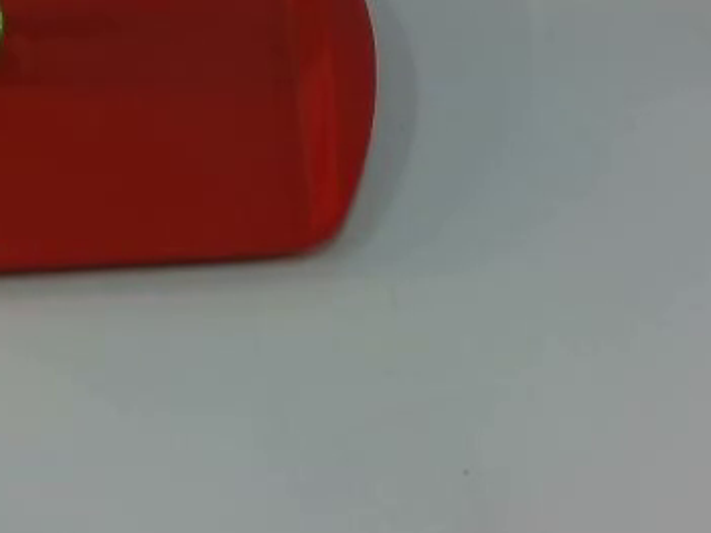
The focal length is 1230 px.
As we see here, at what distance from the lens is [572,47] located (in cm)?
63.6

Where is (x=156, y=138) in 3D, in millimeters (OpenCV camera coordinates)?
(-94, -61, 583)

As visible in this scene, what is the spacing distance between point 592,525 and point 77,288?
23.2 centimetres

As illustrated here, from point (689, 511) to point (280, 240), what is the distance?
201 millimetres

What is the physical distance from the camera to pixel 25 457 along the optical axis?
461 millimetres

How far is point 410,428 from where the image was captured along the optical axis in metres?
0.474

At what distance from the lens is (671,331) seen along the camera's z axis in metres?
0.511

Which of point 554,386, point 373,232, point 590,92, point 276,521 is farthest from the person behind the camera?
point 590,92

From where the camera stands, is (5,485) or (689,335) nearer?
(5,485)

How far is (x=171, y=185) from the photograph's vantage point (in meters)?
0.562

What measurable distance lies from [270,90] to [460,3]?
121 millimetres

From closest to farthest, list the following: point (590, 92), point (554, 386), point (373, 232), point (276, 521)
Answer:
point (276, 521) → point (554, 386) → point (373, 232) → point (590, 92)

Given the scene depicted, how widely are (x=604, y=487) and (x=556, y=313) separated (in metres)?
0.085

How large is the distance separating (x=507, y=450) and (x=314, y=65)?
0.234 m

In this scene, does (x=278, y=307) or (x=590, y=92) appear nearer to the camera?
(x=278, y=307)

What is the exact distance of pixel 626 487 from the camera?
1.507 feet

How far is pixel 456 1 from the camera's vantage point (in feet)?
2.171

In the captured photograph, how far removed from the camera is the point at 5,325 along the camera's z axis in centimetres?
50.6

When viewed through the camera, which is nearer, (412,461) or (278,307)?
(412,461)

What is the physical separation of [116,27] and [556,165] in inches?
9.32

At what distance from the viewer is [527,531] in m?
0.445

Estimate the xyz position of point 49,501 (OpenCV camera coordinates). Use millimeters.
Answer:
(-113, 87, 448)

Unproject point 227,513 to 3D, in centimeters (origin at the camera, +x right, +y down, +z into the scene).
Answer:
(-4.7, 9.1, 44.6)
